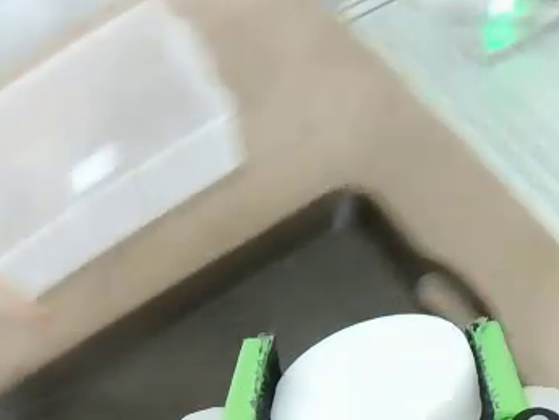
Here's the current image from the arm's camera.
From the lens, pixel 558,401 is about 4.0 inches away.
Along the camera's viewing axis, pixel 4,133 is 23.2 inches out.
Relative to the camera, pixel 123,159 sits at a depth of 22.2 inches.
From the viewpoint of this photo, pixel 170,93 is 23.5 inches away.
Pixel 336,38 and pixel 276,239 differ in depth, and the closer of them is pixel 276,239.
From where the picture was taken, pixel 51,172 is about 22.7 inches away.
